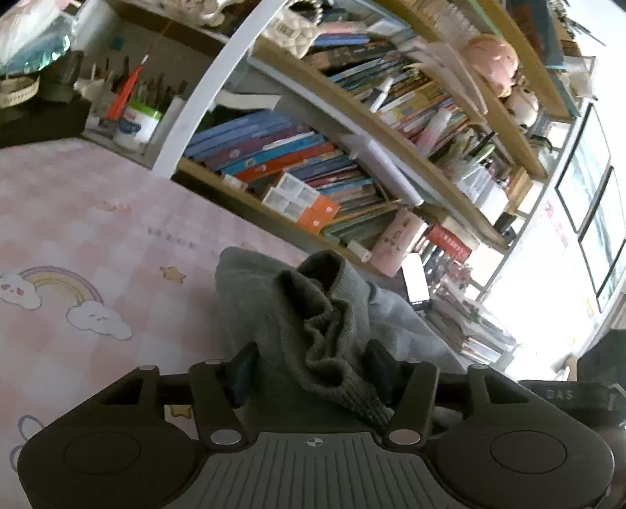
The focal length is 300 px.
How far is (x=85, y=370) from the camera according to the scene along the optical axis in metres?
0.112

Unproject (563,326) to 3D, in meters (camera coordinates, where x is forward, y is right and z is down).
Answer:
(1.754, 1.990, 0.528)

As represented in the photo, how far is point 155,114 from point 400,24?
0.554m

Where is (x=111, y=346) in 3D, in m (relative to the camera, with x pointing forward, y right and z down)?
(0.138, -0.114, 0.050)

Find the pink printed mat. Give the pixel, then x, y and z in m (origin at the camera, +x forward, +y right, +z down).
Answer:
(71, 220), at (0.209, -0.217, -0.034)

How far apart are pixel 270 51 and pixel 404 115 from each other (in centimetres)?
35.5

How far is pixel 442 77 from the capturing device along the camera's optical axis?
24.22 inches

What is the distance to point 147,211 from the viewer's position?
337 mm

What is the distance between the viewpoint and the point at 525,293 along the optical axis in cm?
136.6

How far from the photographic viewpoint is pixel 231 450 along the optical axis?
0.052 m

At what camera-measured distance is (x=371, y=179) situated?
0.706 metres

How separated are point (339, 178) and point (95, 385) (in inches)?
25.53

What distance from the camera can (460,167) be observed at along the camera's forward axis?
68.4 cm

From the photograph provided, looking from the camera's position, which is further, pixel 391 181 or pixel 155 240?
pixel 391 181

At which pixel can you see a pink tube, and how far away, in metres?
(434,131), 0.670 metres

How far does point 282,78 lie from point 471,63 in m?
0.474

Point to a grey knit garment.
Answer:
(275, 303)

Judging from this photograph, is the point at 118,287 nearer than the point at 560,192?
Yes

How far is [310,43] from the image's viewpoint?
19.65 inches

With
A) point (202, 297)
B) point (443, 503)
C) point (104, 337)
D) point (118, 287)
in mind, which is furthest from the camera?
point (202, 297)

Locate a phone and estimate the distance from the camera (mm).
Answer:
(415, 282), 775 mm
